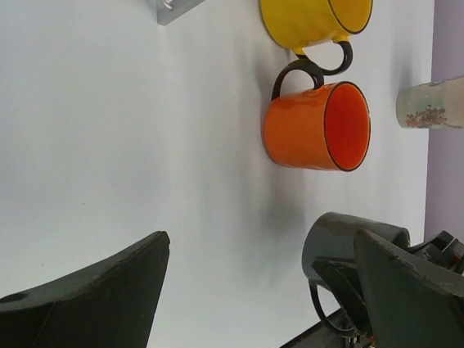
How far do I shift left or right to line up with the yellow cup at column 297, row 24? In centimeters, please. 3.6 cm right, roughly.
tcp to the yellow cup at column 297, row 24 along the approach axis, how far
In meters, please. Close to 0.255 m.
